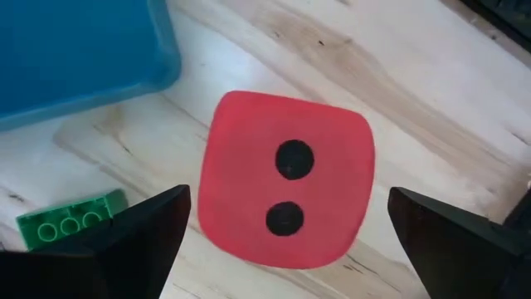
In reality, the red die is 7.8 centimeters wide.
